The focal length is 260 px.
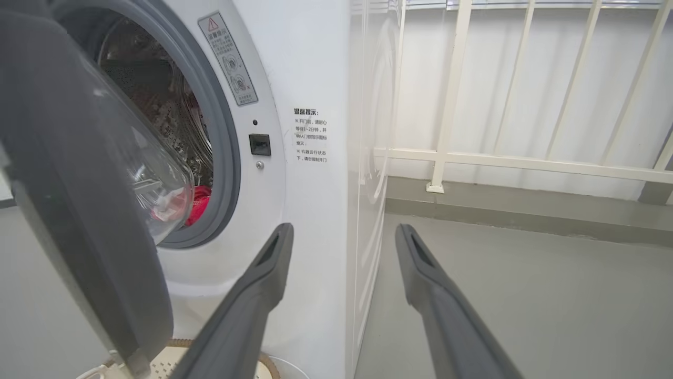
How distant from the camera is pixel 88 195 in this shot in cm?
11.5

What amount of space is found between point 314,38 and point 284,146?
0.295 feet

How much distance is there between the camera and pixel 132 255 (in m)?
0.14

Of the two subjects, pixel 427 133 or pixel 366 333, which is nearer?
pixel 366 333

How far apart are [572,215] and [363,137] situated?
111.8 centimetres

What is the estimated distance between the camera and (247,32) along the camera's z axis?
209 mm

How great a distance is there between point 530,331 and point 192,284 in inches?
29.01

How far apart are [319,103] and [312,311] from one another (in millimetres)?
252

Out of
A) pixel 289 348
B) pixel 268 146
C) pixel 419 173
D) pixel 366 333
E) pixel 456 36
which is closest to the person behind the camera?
pixel 268 146

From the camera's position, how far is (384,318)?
63.8 centimetres

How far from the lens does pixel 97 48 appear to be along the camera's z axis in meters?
0.35

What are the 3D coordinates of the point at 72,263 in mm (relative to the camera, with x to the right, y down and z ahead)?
(-121, 24, 115)

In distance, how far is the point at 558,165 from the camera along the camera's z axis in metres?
1.02

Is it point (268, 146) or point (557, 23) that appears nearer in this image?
point (268, 146)

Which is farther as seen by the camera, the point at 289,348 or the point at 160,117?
the point at 160,117

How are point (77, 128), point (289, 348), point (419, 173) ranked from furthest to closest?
point (419, 173)
point (289, 348)
point (77, 128)

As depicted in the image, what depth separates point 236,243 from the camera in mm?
342

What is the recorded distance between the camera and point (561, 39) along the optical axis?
0.91 meters

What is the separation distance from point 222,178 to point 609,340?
87.7 cm

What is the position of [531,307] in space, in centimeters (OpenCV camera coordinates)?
(51.8, 25.1, 65.9)

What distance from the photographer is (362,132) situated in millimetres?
262

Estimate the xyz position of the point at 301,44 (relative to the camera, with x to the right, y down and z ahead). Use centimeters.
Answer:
(-2.6, -13.0, 19.7)

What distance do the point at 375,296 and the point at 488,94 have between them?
980mm
